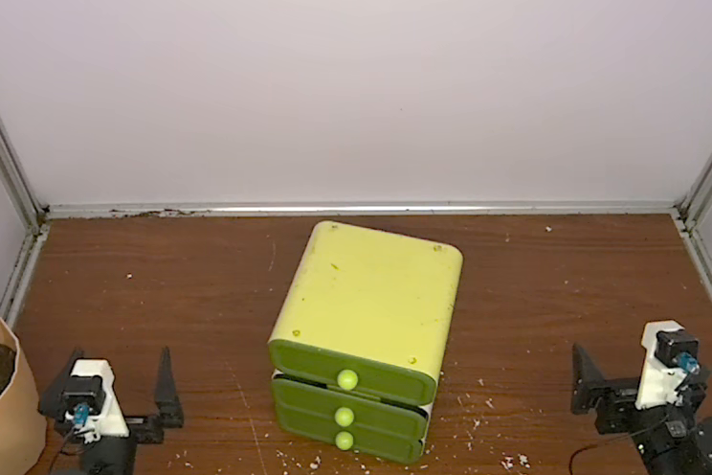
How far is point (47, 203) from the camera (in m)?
1.285
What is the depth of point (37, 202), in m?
1.266
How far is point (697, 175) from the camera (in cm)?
120.6
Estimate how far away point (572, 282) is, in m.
1.138
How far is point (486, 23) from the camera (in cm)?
97.0
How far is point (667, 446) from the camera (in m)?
0.693
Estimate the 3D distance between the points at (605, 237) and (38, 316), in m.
0.976
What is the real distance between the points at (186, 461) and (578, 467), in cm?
50.4
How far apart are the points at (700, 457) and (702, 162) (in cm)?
73.9
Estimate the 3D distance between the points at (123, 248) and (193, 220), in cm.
13.1
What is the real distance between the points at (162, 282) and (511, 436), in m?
0.595
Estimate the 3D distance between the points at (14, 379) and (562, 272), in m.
0.846
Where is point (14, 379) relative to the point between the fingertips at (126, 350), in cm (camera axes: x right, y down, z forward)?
-14.2, 3.8, 3.8
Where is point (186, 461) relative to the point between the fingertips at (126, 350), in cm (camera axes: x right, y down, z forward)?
3.4, 16.8, 16.4
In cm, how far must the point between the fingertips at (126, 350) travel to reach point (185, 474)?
24.9
